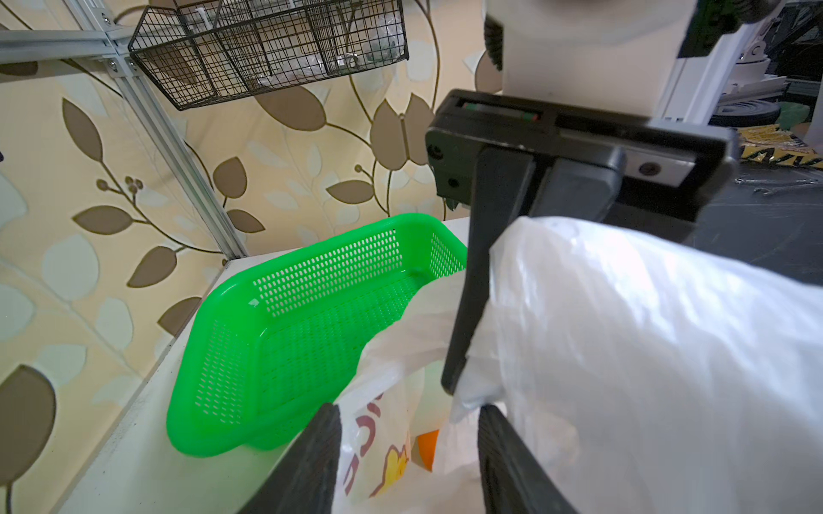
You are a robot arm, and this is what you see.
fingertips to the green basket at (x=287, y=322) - 44.1 cm
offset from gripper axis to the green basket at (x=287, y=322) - left: 20.6 cm and down: 22.2 cm
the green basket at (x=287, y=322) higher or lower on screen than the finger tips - higher
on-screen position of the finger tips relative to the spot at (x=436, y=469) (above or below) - above
